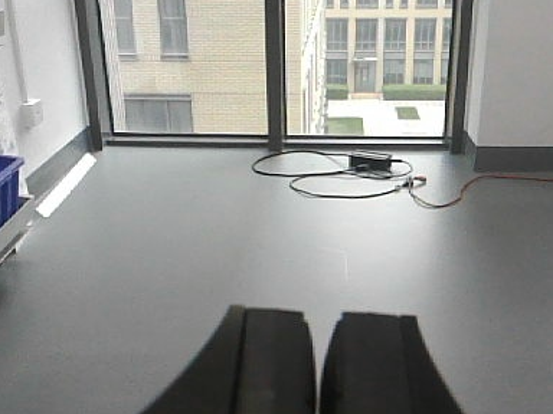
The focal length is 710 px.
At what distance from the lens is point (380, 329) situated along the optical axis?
0.368 feet

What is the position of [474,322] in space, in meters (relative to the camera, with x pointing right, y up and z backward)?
(0.512, -0.298, -1.802)

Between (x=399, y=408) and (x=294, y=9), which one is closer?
(x=399, y=408)

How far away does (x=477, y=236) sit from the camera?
2279mm

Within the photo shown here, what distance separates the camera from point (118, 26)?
3.130 metres

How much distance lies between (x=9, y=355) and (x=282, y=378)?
1.756m

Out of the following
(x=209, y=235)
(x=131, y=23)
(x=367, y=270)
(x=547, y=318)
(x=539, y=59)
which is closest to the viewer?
(x=547, y=318)

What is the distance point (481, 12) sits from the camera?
275.0 centimetres

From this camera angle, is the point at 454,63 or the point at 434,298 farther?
the point at 454,63

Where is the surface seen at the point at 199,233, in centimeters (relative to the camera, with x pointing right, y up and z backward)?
(-24.9, -8.7, -233.6)

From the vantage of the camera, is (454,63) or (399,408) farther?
(454,63)

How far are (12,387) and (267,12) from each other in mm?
1929

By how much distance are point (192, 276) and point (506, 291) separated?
891mm

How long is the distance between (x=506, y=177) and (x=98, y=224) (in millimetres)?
1578

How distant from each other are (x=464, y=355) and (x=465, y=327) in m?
0.129

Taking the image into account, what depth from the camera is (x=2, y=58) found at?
2.363 metres

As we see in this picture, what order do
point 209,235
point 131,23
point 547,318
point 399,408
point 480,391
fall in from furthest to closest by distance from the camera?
1. point 131,23
2. point 209,235
3. point 547,318
4. point 480,391
5. point 399,408

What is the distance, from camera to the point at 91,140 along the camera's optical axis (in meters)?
3.155

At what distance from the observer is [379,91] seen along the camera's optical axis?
10.172 ft

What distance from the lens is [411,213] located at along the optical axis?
246.6cm

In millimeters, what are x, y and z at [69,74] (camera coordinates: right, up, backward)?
(-850, 553, -2966)

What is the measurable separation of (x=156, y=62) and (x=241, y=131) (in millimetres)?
483

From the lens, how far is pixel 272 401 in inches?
3.76
